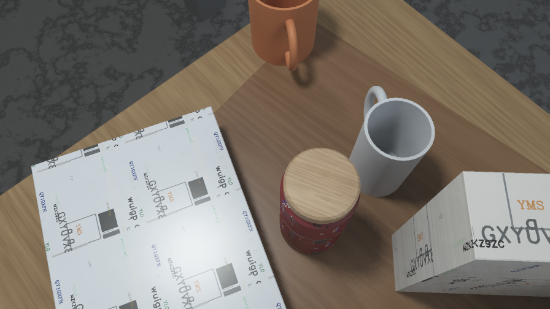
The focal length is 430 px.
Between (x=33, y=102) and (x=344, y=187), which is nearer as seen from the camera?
(x=344, y=187)

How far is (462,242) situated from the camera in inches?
11.14

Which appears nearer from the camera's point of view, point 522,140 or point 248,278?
point 248,278

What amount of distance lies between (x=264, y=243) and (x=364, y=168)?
0.442ft

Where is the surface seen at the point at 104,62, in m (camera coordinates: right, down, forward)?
(-0.672, -0.362, 1.696)

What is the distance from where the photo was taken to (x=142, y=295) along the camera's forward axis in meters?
0.397

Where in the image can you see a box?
[479, 238]

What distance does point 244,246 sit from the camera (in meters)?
0.414

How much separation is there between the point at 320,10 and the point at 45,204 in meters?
0.416

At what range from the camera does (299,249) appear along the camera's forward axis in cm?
44.1

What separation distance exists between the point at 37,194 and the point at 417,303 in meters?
0.403

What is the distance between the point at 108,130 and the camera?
52.1 centimetres

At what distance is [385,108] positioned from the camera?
0.423 m

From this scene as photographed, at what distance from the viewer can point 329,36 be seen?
0.572 m

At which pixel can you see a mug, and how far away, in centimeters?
(394, 137), 47.5 centimeters

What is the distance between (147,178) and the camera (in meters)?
0.442

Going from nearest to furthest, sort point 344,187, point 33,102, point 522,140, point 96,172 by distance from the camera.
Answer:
point 344,187 < point 96,172 < point 522,140 < point 33,102

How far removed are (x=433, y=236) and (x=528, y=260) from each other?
0.264ft

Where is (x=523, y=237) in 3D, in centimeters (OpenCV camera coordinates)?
(15.4, 5.2, 26.7)

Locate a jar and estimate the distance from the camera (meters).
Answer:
[317, 199], 0.337 meters
